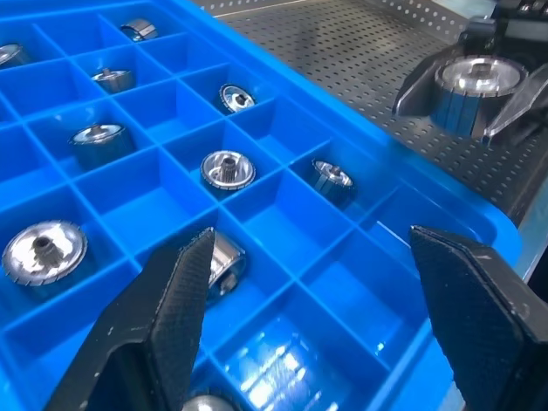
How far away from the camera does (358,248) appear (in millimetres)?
195

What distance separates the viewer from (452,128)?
0.166 metres

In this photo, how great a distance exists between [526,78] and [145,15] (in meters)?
0.304

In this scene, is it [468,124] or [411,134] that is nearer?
[468,124]

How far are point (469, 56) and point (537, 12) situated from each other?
34mm

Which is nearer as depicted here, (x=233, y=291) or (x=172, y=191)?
(x=233, y=291)

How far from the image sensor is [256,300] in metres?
0.186

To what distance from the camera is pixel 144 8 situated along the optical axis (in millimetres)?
308

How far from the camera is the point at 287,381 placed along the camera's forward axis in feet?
0.535

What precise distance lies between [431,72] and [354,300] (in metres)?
0.130

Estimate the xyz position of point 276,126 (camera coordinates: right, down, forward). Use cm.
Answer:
(0.2, -6.3, 27.0)

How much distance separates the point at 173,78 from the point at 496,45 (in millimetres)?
203

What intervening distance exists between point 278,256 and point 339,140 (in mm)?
91

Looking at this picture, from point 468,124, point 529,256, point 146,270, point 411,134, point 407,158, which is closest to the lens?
point 146,270

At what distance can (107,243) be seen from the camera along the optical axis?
16.7 cm

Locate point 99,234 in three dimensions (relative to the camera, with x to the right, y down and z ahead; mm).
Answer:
(-89, 15, 173)

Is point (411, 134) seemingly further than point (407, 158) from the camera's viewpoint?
Yes

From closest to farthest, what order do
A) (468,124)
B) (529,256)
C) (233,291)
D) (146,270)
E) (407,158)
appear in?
(146,270), (468,124), (233,291), (407,158), (529,256)

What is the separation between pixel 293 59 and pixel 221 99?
19.5 centimetres

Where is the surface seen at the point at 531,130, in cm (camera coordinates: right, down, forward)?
(11.0, -3.2, 14.3)

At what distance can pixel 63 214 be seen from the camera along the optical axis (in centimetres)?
17.7

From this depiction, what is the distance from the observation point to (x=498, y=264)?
72 millimetres

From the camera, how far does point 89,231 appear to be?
0.185 m
